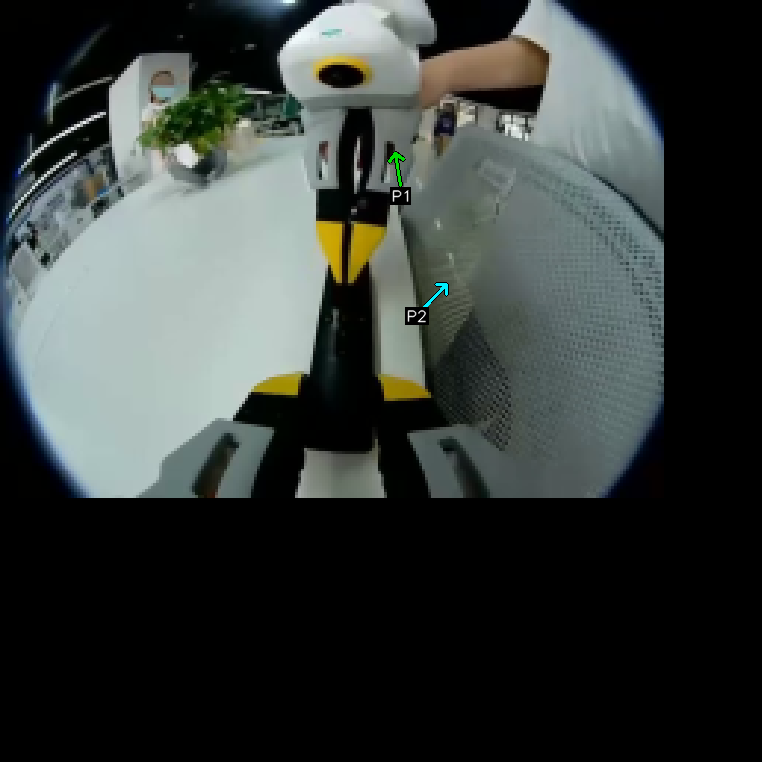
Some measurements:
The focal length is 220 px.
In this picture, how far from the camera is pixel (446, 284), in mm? The camera is 180 millimeters from pixel (446, 284).
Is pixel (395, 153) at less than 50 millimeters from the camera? no
